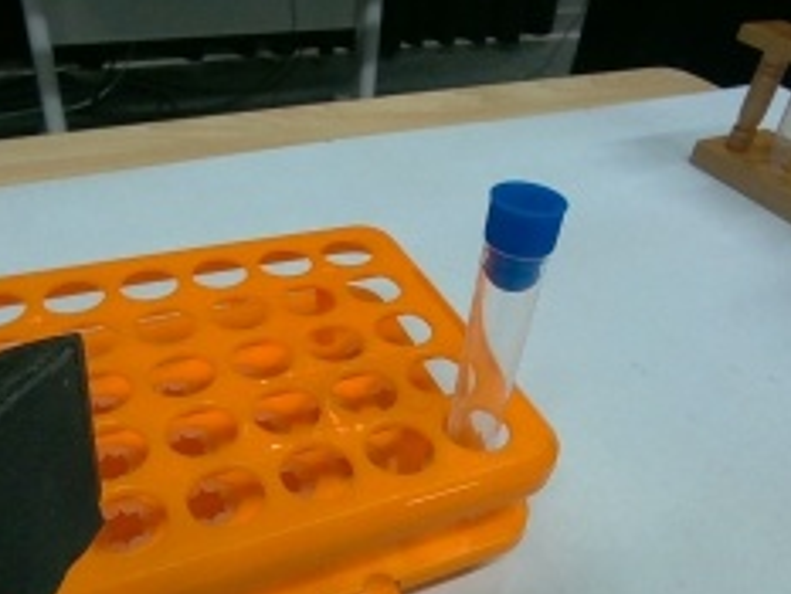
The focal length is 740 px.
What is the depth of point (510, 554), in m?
0.23
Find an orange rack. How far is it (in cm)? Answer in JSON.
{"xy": [300, 500], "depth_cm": 17.3}
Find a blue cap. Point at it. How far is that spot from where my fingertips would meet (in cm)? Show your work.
Where the fingertips would meet: at (446, 386), depth: about 11.4 cm
Blue cap: at (524, 205), depth: about 15.3 cm
Forward = object depth - fingertip depth = 15.3 - 11.4 = 3.9 cm
Right of the fingertips: about 2.0 cm
Down from the fingertips: about -3.5 cm
Total distance = sqrt(forward^2 + right^2 + down^2) = sqrt(3.9^2 + 2.0^2 + (-3.5)^2) = 5.6 cm
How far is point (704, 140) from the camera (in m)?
0.46
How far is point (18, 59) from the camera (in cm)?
191.8
